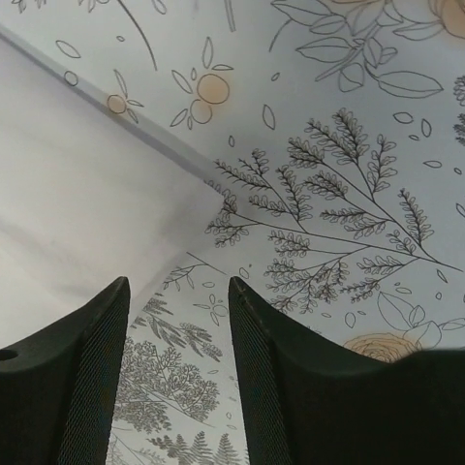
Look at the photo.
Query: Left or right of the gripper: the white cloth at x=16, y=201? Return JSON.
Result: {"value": "left"}
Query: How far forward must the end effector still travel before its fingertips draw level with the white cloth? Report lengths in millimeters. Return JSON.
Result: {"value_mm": 66}
